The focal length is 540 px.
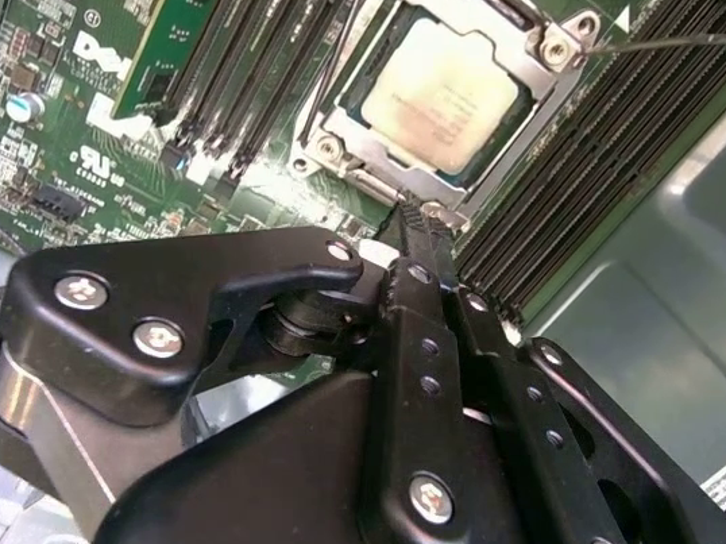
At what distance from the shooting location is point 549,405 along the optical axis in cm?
9.3

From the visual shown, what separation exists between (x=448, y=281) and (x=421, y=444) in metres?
0.07

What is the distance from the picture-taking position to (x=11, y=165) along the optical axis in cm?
20.0

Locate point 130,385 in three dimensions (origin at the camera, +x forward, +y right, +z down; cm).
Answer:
(6.4, -2.8, 1.4)

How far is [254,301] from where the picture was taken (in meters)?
0.10

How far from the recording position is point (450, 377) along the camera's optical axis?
0.09m

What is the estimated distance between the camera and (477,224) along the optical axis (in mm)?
208

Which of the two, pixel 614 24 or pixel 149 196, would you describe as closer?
pixel 614 24

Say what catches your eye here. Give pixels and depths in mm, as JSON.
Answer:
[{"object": "cpu cover", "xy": [356, 83], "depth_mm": 181}, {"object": "thin metal lever rod", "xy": [702, 37], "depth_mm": 175}]

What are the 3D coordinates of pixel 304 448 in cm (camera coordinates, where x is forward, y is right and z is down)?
(6.9, -0.7, 2.3)

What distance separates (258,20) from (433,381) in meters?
0.14

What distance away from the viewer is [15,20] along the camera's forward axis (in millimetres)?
177

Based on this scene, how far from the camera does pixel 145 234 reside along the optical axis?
0.702 ft

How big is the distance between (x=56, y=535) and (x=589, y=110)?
0.755 feet

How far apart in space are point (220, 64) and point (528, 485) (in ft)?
0.53

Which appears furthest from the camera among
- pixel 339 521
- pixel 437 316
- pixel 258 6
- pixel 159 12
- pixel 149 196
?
pixel 149 196

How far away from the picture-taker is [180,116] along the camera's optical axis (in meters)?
0.19

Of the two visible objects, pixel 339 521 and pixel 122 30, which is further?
pixel 122 30
